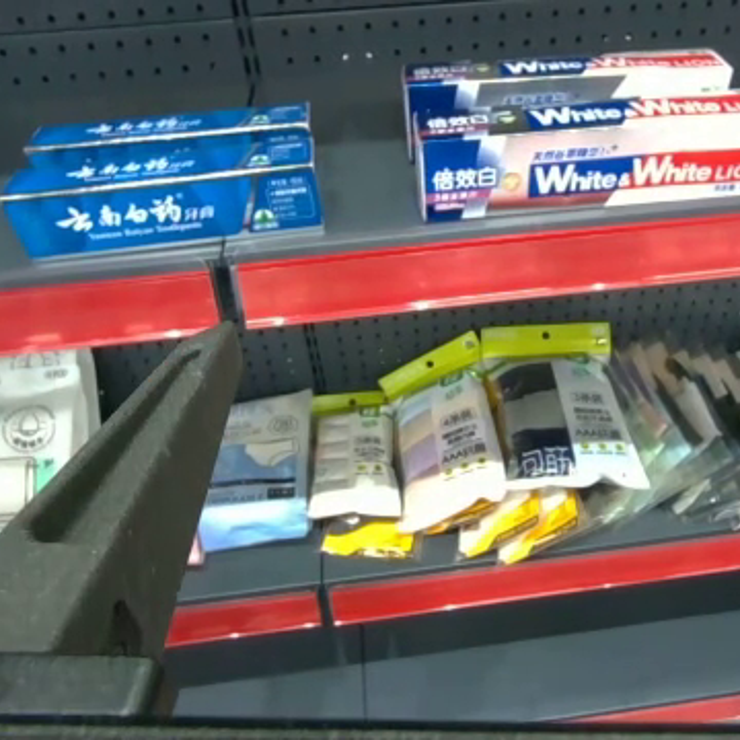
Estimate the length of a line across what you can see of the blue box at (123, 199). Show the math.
True size ~ 17.7 cm
Opposite edges: (6, 210), (315, 182)
Size in the image = sqrt((315 - 6)**2 + (210 - 182)**2) = 310 px
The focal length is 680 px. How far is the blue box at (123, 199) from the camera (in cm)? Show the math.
Distance from the camera = focal length * true size / size in the image = 680 * 17.7 / 310 = 38.8 cm
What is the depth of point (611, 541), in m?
0.690
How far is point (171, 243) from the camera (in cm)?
42.0
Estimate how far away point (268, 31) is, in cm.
59.0
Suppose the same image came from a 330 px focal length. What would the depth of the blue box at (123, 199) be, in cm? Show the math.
Distance from the camera = focal length * true size / size in the image = 330 * 17.7 / 310 = 18.8 cm
